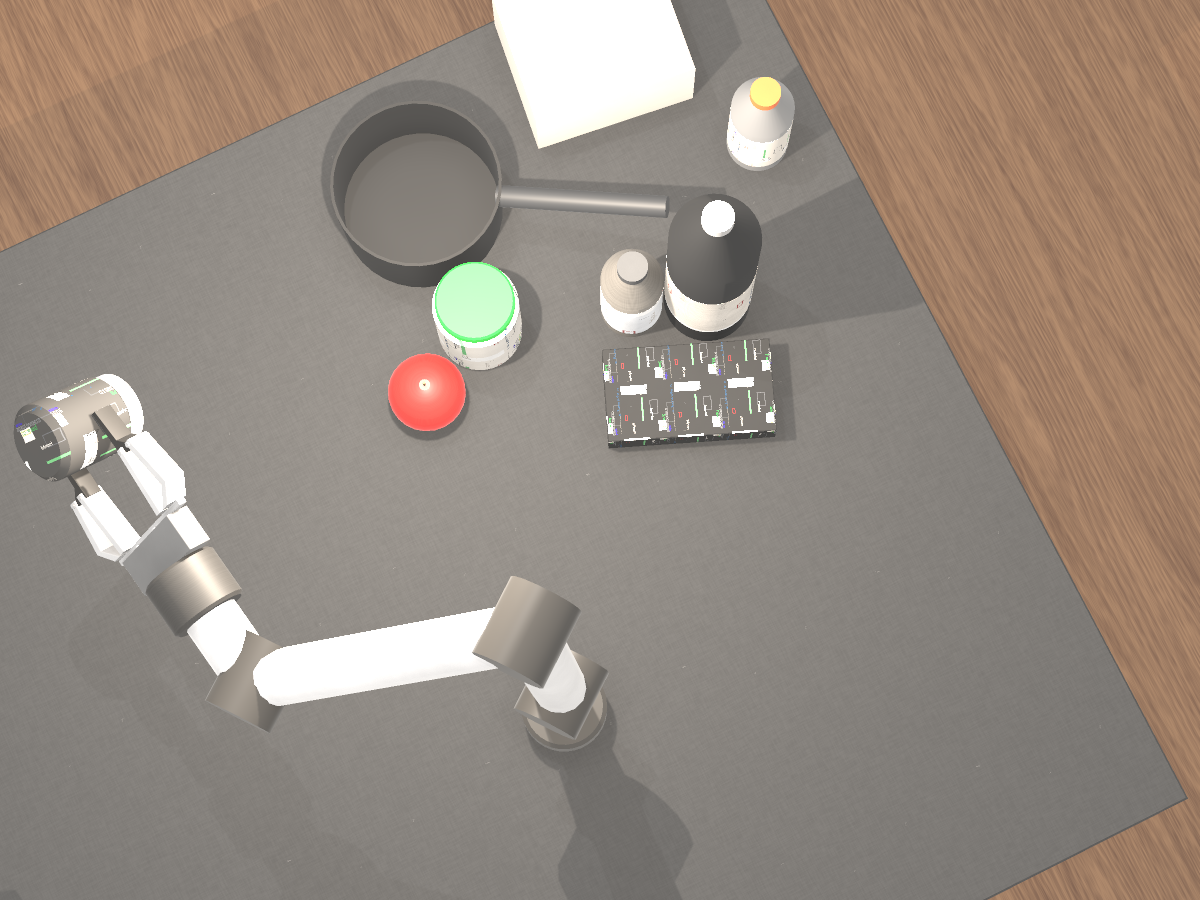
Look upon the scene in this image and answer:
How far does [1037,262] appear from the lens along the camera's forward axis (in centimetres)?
356.3

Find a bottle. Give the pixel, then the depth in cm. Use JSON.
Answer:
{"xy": [631, 292], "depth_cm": 271.9}

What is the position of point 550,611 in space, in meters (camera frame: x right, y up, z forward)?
(-0.039, -0.129, 2.242)

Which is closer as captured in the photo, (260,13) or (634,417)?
(634,417)

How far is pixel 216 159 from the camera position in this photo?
288.8 cm

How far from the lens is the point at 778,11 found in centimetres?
362.7

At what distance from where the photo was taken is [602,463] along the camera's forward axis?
9.275 ft

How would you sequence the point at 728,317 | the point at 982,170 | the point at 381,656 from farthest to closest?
the point at 982,170
the point at 728,317
the point at 381,656

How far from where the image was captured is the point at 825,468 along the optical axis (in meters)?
2.83

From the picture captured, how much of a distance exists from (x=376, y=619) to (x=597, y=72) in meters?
0.59

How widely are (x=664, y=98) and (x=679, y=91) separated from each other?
0.057ft

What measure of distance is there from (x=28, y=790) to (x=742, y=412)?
31.36 inches

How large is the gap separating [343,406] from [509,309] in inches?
8.82

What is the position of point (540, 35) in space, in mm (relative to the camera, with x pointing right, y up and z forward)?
(-59, 414, 2812)

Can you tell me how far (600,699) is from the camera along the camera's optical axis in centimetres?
274.7

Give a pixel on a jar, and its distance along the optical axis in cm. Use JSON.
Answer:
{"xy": [71, 428], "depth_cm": 242.4}

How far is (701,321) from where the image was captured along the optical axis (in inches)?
109.04

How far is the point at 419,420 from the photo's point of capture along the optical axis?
9.121ft

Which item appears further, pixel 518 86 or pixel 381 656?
pixel 518 86
